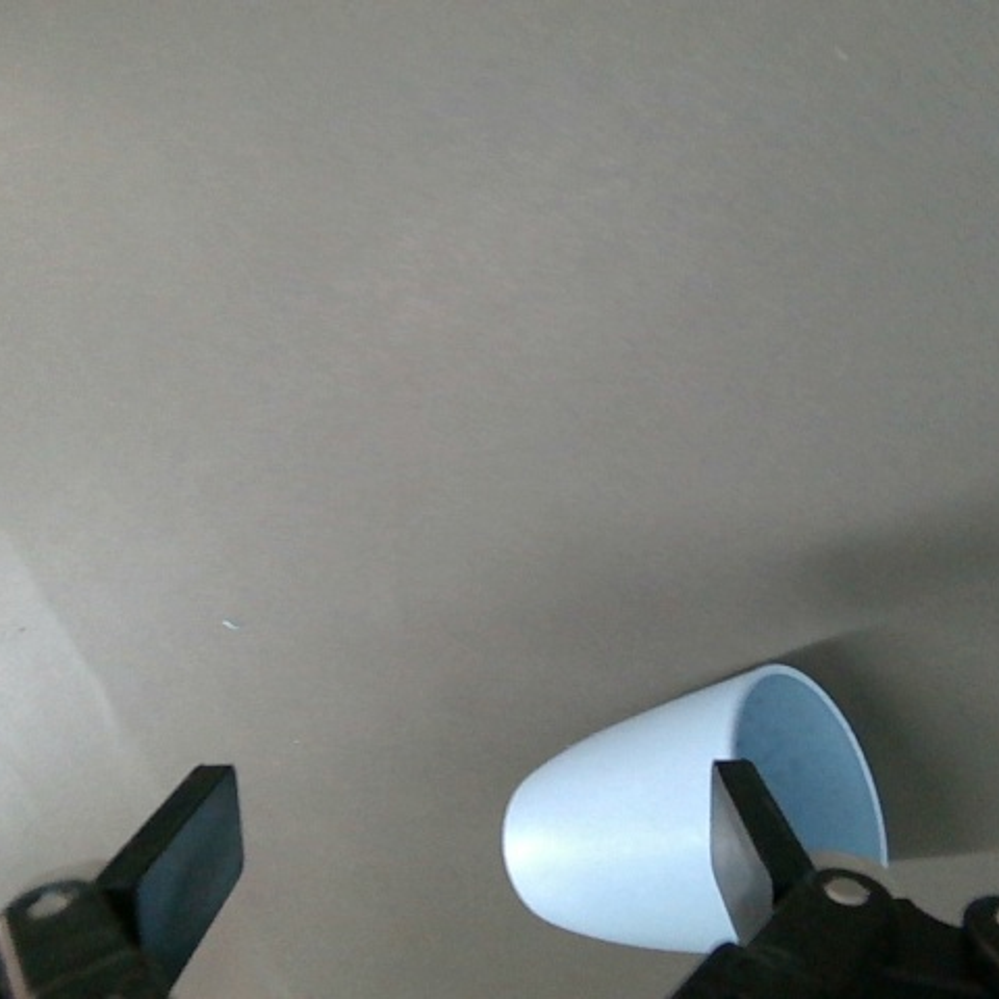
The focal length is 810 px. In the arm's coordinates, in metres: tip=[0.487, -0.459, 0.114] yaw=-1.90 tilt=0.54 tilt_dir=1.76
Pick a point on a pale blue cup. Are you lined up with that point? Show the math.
Pale blue cup: at (681, 827)
Where the gripper would land: (670, 581)
Error right in the picture ≈ 0.028 m
Error up in the picture ≈ -0.036 m
Picture right, in the arm's axes = (cos(yaw), sin(yaw)) = (cos(-1.90), sin(-1.90)) = (-0.323, -0.946)
Picture up, in the arm's axes = (-sin(yaw), cos(yaw)) = (0.946, -0.323)
Move = error right × picture right + error up × picture up = 0.028 × (-0.323, -0.946) + (-0.036) × (0.946, -0.323) = (-0.043, -0.015) m
Target = tip + move = (0.487, -0.459) + (-0.043, -0.015) = (0.444, -0.474) m
Distance to move = √((-0.043)² + (-0.015)²) = 0.046 m
Lined up (within 0.02 m)? 0.046 ≥ 0.02, so no
